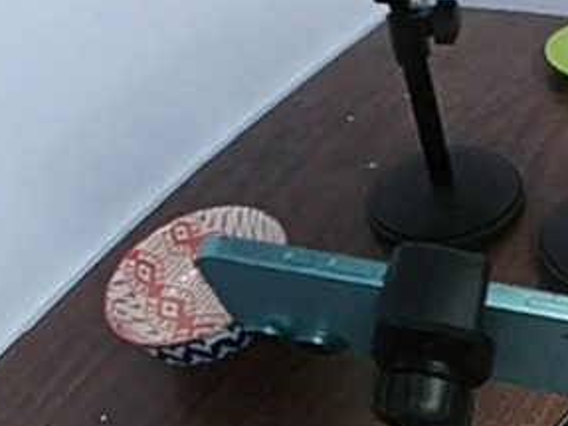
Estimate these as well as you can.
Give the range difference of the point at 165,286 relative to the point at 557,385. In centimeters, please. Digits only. 25.8
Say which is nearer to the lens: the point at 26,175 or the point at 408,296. point at 408,296
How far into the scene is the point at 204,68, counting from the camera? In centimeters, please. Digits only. 63.1
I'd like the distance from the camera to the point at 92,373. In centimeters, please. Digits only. 43.6
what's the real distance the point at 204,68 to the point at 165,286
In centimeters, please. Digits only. 26.6
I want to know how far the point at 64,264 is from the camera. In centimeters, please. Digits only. 55.0
